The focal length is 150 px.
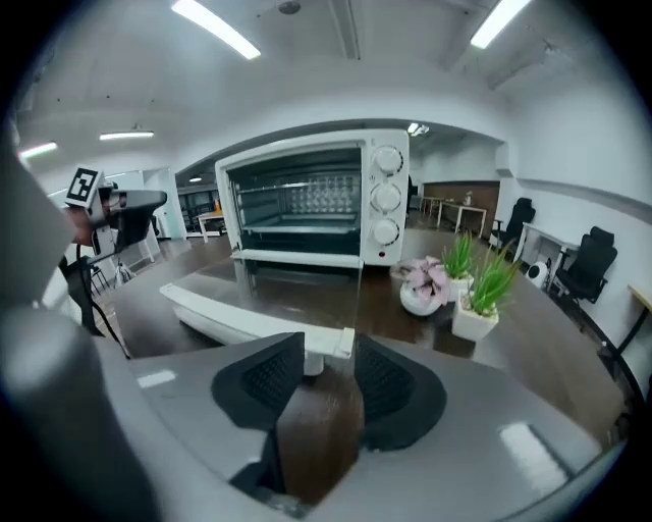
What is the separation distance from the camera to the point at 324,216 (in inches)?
19.97

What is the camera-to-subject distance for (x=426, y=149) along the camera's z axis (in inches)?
145.68

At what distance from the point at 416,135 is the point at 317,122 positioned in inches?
116.43

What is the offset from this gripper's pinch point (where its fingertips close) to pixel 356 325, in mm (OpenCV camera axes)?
(45, 35, 85)

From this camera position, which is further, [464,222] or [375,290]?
[464,222]

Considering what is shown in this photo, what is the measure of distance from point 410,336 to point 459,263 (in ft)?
0.469

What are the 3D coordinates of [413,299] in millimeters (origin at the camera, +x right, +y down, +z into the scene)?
(111, 52, 181)

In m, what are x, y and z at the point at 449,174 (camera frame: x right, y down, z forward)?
(3.261, -2.244, 3.152)

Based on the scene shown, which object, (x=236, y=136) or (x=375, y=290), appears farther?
(x=236, y=136)

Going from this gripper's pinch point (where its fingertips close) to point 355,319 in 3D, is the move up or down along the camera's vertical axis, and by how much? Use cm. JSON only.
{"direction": "down", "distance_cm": 2.9}

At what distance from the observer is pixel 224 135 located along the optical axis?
237.2 centimetres

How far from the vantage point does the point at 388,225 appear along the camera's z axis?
0.253m

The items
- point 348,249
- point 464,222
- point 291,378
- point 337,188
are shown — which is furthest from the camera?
point 464,222

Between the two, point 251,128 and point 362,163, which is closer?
point 362,163

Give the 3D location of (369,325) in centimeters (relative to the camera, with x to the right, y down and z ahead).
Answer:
(5.5, 8.8, 18.9)

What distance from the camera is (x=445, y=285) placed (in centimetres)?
15.6

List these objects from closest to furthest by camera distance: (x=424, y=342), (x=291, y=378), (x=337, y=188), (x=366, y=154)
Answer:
(x=291, y=378) < (x=424, y=342) < (x=366, y=154) < (x=337, y=188)

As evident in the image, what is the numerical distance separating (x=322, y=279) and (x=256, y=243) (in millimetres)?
237

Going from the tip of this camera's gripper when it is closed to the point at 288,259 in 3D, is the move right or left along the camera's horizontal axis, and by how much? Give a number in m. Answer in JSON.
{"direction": "left", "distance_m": 0.077}

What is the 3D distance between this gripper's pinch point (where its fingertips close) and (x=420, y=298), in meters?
0.134

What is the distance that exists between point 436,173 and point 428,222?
1.518m

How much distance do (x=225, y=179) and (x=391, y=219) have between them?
0.381m

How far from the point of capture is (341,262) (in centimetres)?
30.1

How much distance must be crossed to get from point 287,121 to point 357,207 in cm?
290.0

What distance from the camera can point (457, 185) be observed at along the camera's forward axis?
3.136 metres

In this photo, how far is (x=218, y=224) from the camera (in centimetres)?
180.2

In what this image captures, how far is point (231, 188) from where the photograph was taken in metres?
0.327
